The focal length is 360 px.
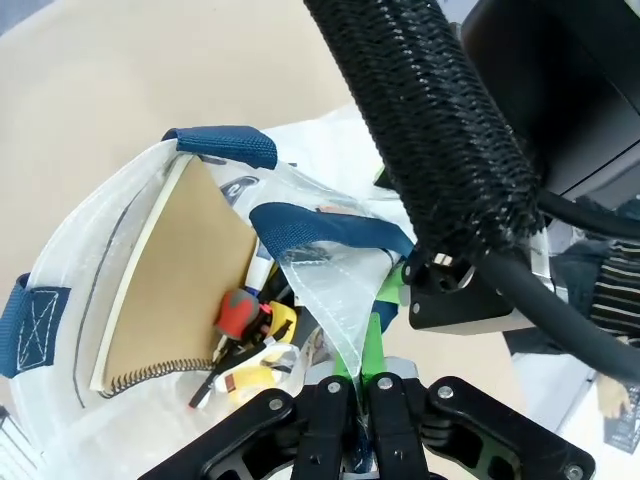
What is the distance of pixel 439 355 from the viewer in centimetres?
43.8

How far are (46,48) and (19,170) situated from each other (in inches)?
6.00

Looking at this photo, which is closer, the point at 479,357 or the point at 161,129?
the point at 161,129

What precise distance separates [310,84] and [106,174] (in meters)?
0.253

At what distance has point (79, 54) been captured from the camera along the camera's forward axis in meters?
0.313

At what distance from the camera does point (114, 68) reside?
329 mm

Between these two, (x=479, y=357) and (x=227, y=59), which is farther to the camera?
(x=479, y=357)

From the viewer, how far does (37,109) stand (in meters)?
0.293

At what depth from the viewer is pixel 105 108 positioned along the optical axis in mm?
324

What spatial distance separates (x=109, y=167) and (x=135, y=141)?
0.038 meters

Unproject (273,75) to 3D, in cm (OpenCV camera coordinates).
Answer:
(-4.8, -20.5, 39.2)

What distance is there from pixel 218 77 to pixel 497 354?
0.519 metres

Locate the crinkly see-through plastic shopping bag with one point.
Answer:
(331, 300)

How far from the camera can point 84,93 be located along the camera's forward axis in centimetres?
31.5

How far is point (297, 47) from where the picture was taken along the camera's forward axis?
1.324 feet

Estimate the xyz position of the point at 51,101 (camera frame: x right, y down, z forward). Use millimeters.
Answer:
(-286, -163, 300)

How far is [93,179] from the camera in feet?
1.043

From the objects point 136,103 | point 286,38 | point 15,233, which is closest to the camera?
point 15,233
